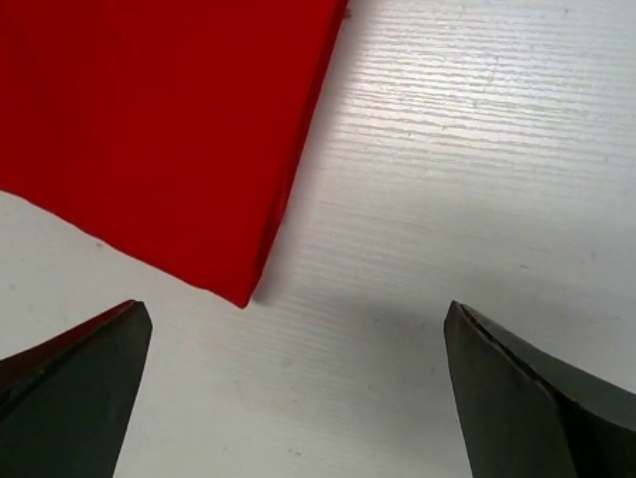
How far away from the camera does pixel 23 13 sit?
11.22 inches

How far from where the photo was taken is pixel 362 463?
296 millimetres

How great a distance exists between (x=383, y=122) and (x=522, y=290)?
0.105 m

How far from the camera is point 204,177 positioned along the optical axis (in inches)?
11.17

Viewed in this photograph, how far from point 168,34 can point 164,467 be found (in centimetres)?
24.6

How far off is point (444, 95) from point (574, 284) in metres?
0.107

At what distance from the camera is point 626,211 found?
247 mm

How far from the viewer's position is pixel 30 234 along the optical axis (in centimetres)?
33.4

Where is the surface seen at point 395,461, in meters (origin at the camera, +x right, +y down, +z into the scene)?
(0.041, 0.119, 0.291)

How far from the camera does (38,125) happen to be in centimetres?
29.6

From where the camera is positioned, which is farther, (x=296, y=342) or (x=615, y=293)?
(x=296, y=342)

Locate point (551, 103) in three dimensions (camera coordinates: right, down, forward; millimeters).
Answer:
(105, -61, 249)

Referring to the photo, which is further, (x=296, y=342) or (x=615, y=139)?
(x=296, y=342)

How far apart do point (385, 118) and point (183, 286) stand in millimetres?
144

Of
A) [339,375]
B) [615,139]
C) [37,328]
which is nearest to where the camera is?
[615,139]

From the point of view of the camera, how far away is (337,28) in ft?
0.862

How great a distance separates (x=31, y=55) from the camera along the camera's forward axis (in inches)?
11.34

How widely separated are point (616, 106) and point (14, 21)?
29.6 cm

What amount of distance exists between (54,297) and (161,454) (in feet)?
0.379

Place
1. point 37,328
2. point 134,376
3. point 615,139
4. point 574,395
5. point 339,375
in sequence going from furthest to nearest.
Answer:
point 37,328 → point 339,375 → point 615,139 → point 134,376 → point 574,395

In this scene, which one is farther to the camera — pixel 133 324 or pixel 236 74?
pixel 236 74

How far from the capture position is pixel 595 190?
24.9 centimetres

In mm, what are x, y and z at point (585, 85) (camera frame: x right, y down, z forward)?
(119, -68, 245)
